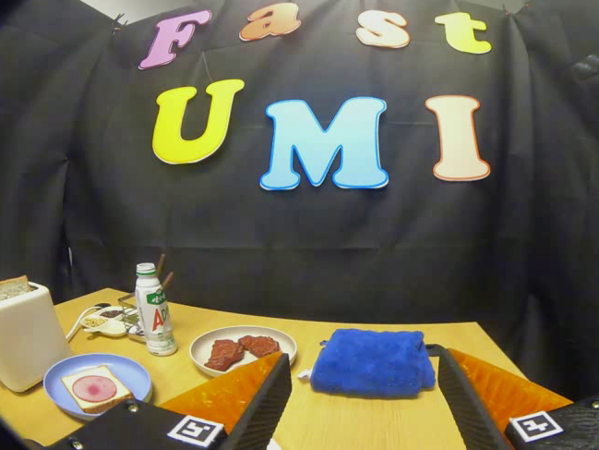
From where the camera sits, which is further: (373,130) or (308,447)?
(373,130)

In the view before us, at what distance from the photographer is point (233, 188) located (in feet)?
2.705

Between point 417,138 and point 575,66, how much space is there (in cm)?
58.5

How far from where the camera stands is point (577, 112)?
472 millimetres

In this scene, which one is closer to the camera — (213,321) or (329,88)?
(213,321)

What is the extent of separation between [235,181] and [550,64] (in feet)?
3.488

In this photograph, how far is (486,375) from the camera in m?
0.092

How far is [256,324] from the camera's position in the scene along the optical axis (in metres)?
0.689

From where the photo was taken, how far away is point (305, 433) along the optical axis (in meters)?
0.296

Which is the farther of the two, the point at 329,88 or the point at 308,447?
the point at 329,88

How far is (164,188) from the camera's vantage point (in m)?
0.841

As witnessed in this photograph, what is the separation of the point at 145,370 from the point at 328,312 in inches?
21.00

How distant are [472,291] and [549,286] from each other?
24.0 centimetres

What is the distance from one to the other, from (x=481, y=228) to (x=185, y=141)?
920mm

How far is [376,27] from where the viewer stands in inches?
29.73

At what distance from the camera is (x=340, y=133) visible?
0.781m

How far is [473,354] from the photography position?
459 millimetres

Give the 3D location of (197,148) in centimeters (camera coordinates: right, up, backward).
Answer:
(-32.0, 25.9, -83.6)

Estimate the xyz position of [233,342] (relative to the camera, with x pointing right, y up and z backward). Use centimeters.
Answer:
(-14.6, -27.0, -55.9)

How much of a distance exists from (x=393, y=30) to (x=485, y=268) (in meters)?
0.933

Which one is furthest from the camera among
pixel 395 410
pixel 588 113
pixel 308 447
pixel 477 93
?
pixel 477 93

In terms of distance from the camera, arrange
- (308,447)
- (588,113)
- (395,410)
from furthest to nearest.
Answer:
(588,113), (395,410), (308,447)

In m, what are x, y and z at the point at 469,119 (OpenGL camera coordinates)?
(0.473, 0.359, -0.707)
